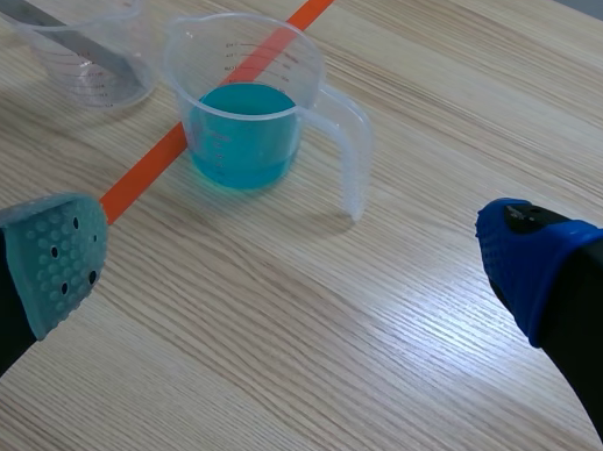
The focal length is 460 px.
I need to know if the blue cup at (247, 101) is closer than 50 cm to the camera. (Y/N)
Y
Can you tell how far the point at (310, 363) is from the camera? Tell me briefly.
28.0 cm from the camera.
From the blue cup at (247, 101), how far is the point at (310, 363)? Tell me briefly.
I get 18.3 cm.
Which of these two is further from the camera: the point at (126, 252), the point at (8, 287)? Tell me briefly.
The more distant is the point at (126, 252).
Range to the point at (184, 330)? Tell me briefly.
Its depth is about 28.5 cm.
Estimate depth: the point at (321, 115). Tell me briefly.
The camera is 26.6 cm from the point at (321, 115).
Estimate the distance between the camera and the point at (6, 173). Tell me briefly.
32.9 cm.
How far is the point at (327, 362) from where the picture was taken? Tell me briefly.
The point at (327, 362) sits about 28.0 cm away.
